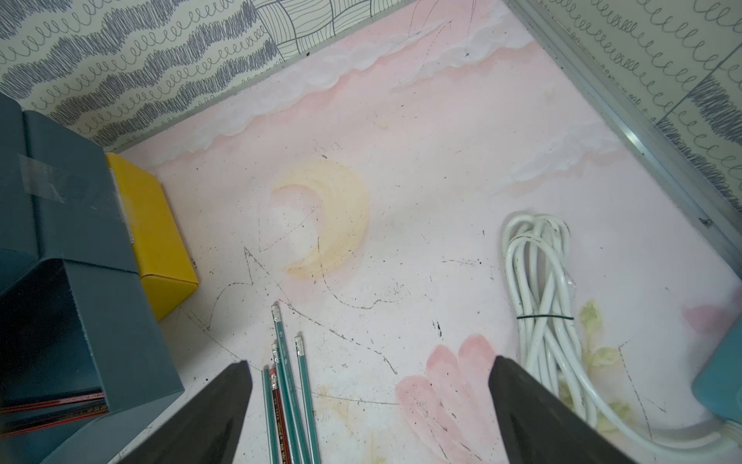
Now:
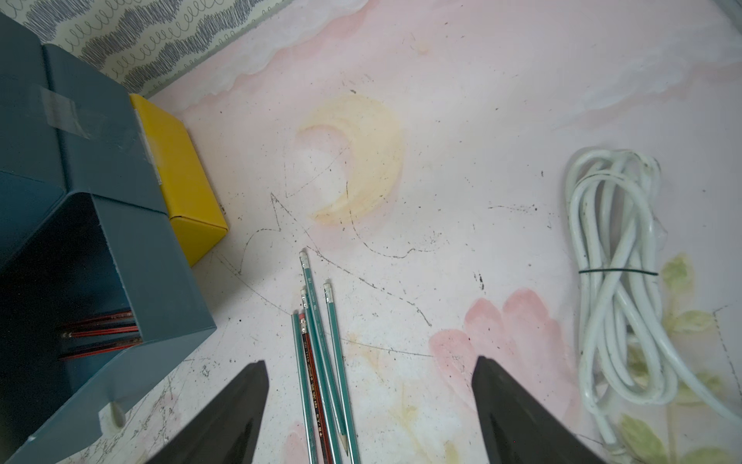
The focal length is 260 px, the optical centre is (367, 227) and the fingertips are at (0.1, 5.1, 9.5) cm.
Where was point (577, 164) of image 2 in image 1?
[509, 225]
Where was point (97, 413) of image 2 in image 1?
out of view
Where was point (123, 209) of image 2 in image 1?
[96, 272]
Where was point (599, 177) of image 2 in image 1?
[524, 239]
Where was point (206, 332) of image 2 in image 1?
[173, 396]
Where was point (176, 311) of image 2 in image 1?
[142, 375]
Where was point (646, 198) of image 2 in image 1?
[558, 257]
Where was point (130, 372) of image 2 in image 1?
[87, 448]
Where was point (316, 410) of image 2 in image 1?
out of view
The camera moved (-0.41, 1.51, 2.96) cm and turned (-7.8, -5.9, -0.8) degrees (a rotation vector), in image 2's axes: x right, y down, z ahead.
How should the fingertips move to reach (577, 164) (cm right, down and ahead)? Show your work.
Same point in image 1: (509, 225)
Lens distortion: small
With the camera's turn undone = (509, 225) rotated by (7.8, 5.9, 0.8) degrees = (548, 190)
Parallax in x = 548 - 577 = -29 px
Pixels from centre = 548 - 367 = 181 px
Depth = (focal length × move right - pixels from centre × move ahead) / parallax = (260 × (-0.41) - 181 × 2.96) / (-29) = (-106.6 - 535.76) / (-29) = -642.36 / (-29) = 22.2 cm
Right of the camera ≈ 18.0 cm
Down from the camera ≈ -5.0 cm
Offset = (right, down, depth) - fingertips = (18.0, -5.0, 22.2) - (0.1, 5.1, 9.5) = (17.9, -10.1, 12.7) cm
Is that point where the fingertips would close? no
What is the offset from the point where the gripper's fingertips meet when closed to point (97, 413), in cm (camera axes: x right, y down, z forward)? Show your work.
Same point in image 1: out of view, so can't triangulate
Estimated depth ≈ 20.1 cm
Right of the camera ≈ -20.9 cm
Down from the camera ≈ 13.5 cm
Offset = (right, down, depth) - fingertips = (-20.9, 13.5, 20.1) - (0.1, 5.1, 9.5) = (-21.0, 8.4, 10.6) cm
Is that point where the fingertips would close? no
